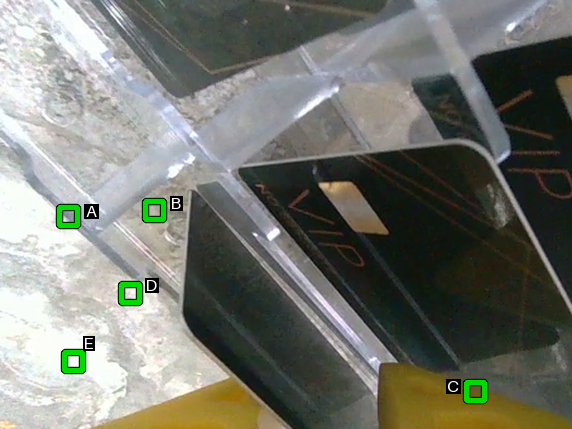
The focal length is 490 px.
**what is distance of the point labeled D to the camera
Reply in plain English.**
The distance between the lens and the point labeled D is 12.2 cm.

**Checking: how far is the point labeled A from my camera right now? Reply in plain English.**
The point labeled A sits 11.3 cm from the camera.

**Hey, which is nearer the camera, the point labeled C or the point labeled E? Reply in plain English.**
Out of the point labeled C and the point labeled E, closest to the camera is the point labeled C.

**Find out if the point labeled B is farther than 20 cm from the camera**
No

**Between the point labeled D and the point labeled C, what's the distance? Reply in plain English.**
The straight-line distance between the point labeled D and the point labeled C is 8.2 cm.

